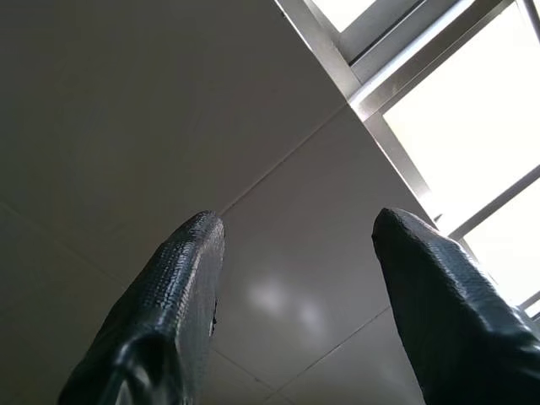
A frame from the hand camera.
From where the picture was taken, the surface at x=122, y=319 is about 5.8 cm away.
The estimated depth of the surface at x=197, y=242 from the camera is 7.6 cm.
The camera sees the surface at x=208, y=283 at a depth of 7.8 cm.
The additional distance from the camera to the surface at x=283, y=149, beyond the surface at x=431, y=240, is 21.0 cm.
